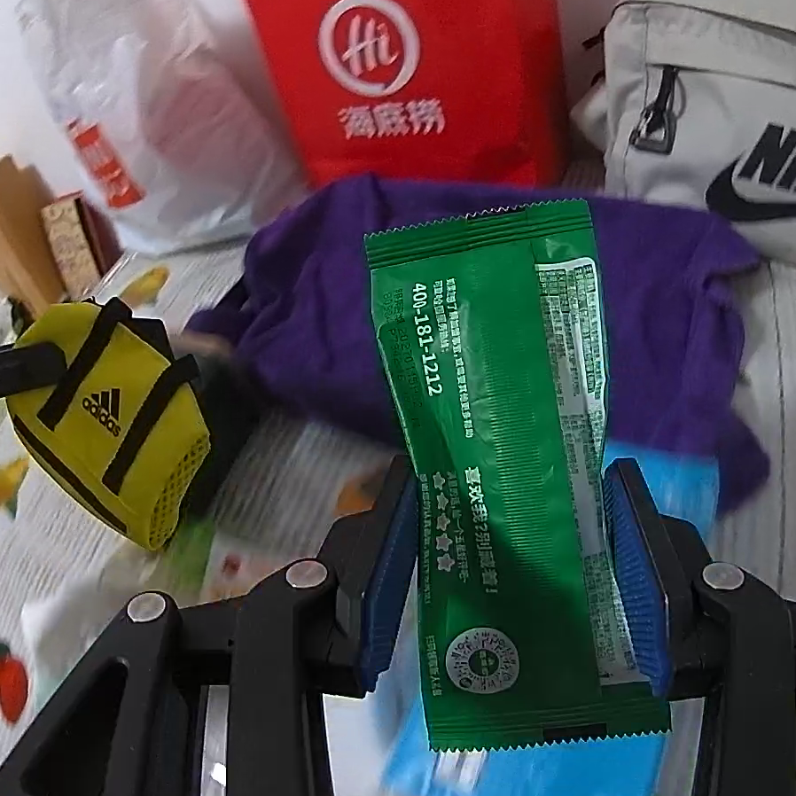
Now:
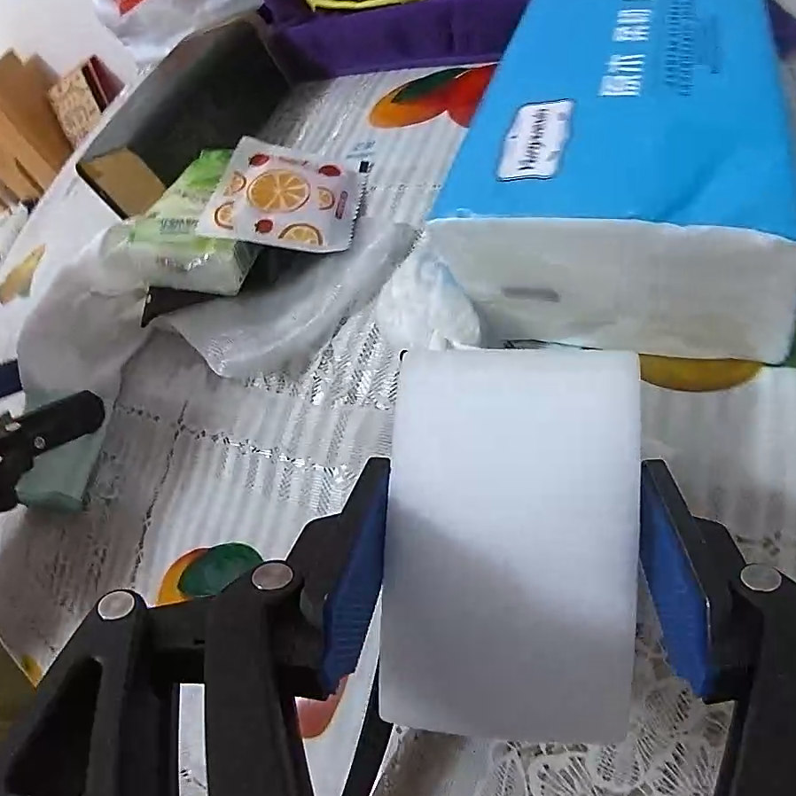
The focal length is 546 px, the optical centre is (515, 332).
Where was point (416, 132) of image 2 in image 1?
hidden
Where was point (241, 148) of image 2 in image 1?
[218, 547]
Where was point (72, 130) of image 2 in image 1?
[60, 256]
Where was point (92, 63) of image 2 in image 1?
[86, 203]
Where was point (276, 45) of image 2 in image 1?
[248, 378]
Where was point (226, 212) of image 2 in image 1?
hidden
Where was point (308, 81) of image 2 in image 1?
[280, 413]
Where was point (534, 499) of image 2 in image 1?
out of view
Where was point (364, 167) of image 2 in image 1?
hidden
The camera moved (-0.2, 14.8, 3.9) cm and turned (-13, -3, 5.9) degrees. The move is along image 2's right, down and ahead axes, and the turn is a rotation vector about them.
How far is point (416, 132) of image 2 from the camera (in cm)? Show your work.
In image 1: hidden, so can't triangulate
Depth by eye ≈ 23.9 cm
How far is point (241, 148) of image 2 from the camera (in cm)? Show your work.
In image 1: (218, 547)
Lens distortion: too large to triangulate
Depth by eye ≈ 21.2 cm
